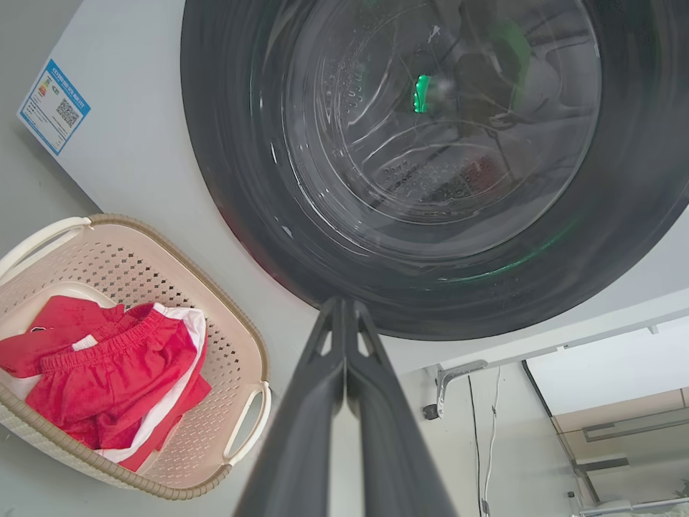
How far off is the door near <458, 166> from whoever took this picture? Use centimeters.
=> 39.6 cm
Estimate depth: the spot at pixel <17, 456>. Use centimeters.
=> 33.2 cm
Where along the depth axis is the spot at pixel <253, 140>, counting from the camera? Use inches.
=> 16.2 in
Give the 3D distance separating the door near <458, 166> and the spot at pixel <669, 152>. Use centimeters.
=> 18.8 cm
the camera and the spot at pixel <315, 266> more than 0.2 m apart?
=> Yes
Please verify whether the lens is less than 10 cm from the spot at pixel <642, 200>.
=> No
